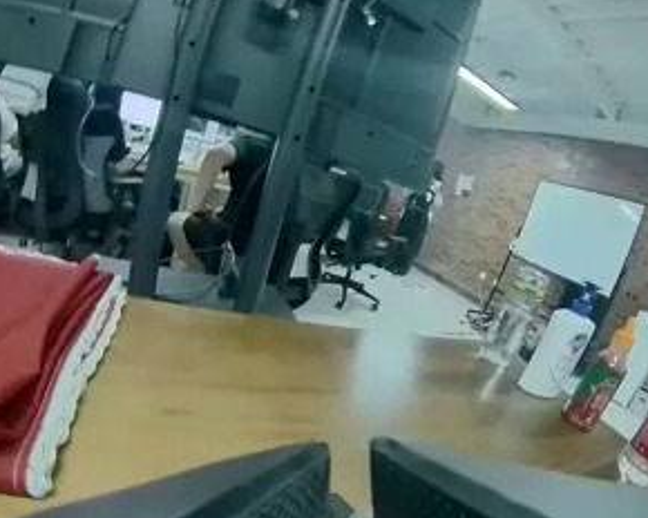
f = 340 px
How far into the scene is the spot at pixel [570, 425], counting from the camera? Give it in centimetres.
40.4
Depth-wise, the spot at pixel [112, 81] or the spot at pixel [246, 447]: which comes first?
spot at pixel [246, 447]
Which of these is closer to the viewer: the spot at pixel [521, 298] or the spot at pixel [213, 204]?
spot at pixel [521, 298]
Identify whichever of the spot at pixel [575, 130] and the spot at pixel [159, 32] lies farther from the camera.
spot at pixel [575, 130]
Based on this photo, what's the distance between the spot at pixel [521, 298] and the spot at pixel [112, 81]? Give it in centimetres.
83.4
Roughly how far is the spot at pixel [246, 447] from the spot at pixel [575, 130] in the actual scene? Give it in centimetres.
502.5
